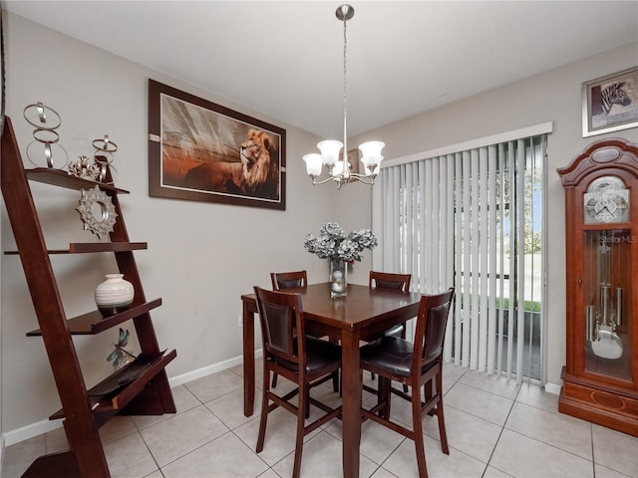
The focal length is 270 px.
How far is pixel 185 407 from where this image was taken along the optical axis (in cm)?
208

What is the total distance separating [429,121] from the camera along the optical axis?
9.87 ft

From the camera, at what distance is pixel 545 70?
2301mm

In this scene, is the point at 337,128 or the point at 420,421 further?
the point at 337,128

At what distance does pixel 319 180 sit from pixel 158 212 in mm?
2128

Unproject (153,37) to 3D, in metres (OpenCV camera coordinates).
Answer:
(-1.18, -1.44, 1.94)

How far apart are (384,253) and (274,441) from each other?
230 centimetres

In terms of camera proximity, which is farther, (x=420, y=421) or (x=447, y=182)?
(x=447, y=182)

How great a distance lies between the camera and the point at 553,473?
4.80ft

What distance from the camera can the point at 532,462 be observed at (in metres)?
1.54

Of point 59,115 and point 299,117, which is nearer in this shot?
point 59,115

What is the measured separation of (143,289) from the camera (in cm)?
208

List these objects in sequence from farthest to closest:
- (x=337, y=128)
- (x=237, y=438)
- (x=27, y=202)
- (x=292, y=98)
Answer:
(x=337, y=128) > (x=292, y=98) > (x=237, y=438) > (x=27, y=202)

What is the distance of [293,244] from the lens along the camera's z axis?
3420 millimetres

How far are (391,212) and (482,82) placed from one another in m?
1.53

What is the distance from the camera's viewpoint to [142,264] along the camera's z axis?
87.6 inches

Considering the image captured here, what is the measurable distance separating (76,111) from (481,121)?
3.39 m

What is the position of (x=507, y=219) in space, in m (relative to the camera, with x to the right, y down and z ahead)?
(1.74, -0.18, 2.52)

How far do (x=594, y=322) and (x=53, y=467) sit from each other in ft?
11.6

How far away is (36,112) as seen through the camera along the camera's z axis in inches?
70.9

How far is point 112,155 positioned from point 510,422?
11.5 feet

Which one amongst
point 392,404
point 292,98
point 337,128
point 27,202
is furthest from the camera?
point 337,128

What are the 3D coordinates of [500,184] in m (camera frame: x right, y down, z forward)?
(1.70, -0.51, 2.54)
